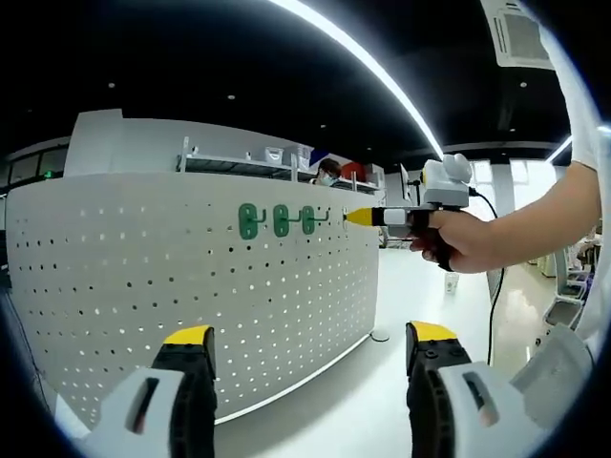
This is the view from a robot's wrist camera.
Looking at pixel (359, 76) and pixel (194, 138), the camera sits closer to pixel (359, 76).
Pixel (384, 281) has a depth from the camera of 949 mm.
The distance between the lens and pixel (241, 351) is 235 mm.
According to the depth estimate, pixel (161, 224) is 171 mm from the camera.
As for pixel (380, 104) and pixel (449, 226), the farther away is pixel (380, 104).
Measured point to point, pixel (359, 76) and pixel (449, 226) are 2682 mm apart.
